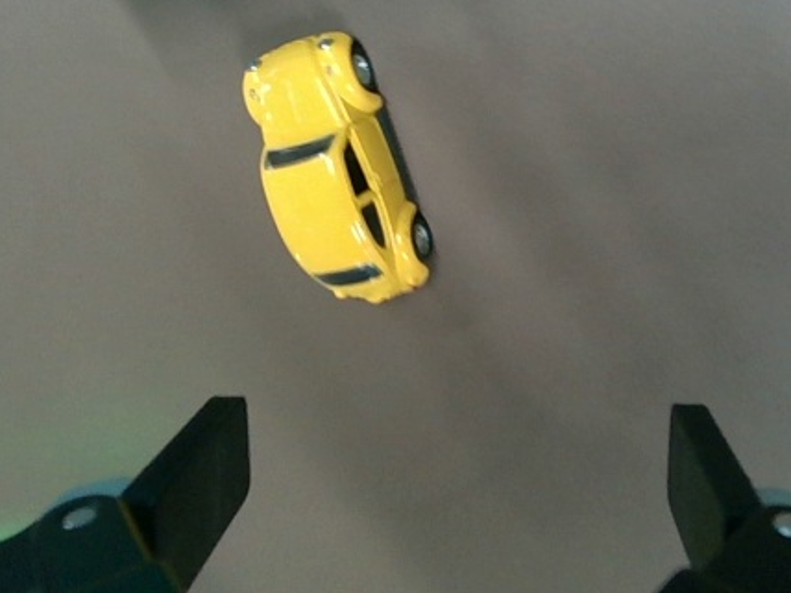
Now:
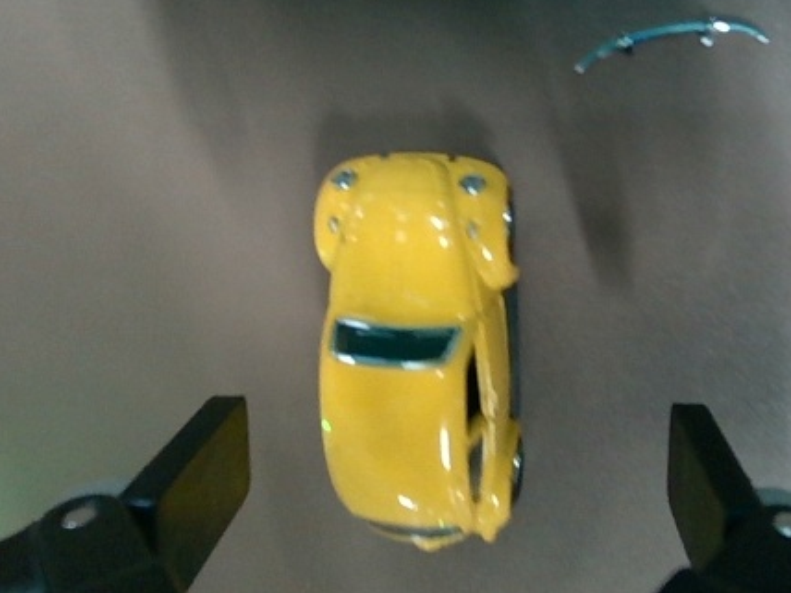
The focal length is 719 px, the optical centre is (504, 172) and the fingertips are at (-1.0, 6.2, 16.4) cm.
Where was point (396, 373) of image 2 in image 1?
[301, 166]
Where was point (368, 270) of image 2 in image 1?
[277, 113]
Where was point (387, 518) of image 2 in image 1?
[326, 268]
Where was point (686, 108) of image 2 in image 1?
out of view
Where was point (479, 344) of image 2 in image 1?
[354, 141]
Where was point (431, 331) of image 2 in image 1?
[320, 139]
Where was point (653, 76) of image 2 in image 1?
out of view
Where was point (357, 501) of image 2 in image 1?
[304, 256]
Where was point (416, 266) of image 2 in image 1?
[303, 103]
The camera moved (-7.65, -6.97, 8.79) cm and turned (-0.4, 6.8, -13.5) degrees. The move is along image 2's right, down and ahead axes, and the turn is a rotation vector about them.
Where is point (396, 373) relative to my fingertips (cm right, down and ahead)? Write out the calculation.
Same point in image 1: (301, 166)
Lens distortion: small
With the camera's turn undone = (301, 166) rotated by (0.4, -6.8, 13.5) degrees = (214, 101)
Parallax in y = 101 − 373 = -272 px
Pixels from centre = 101 − 172 = -71 px
Depth = (focal length × move down − pixels from centre × move ahead) / parallax = (719 × (-6.97) − (-71) × 8.79) / (-272) = (-5011.43 − (-624.09)) / (-272) = -4387.34 / (-272) = 16.1 cm
Right of the camera = (x − centre x) × depth / focal length = (396 − 504) × 16.1 / 719 = -2.4 cm
Down from the camera = (y − centre y) × depth / focal length = (373 − 172) × 16.1 / 719 = 4.5 cm
From the fingertips = (right, down, depth) − fingertips = (-2.4, 4.5, 16.1) − (-1.0, 6.2, 16.4) = (-1.4, -1.7, -0.3) cm
Between the fingers? maybe
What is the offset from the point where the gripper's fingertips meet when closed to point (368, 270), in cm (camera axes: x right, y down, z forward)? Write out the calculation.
Same point in image 1: (277, 113)
Lens distortion: small
With the camera's turn undone = (277, 113) rotated by (0.4, -6.8, 13.5) degrees = (202, 41)
Parallax in y = 41 − 270 = -229 px
Pixels from centre = 41 − 172 = -131 px
Depth = (focal length × move down − pixels from centre × move ahead) / parallax = (719 × (-6.97) − (-131) × 8.79) / (-229) = (-5011.43 − (-1151.49)) / (-229) = -3859.94 / (-229) = 16.9 cm
Right of the camera = (x − centre x) × depth / focal length = (368 − 504) × 16.9 / 719 = -3.2 cm
Down from the camera = (y − centre y) × depth / focal length = (270 − 172) × 16.9 / 719 = 2.3 cm
From the fingertips = (right, down, depth) − fingertips = (-3.2, 2.3, 16.9) − (-1.0, 6.2, 16.4) = (-2.2, -3.9, 0.5) cm
Between the fingers? no
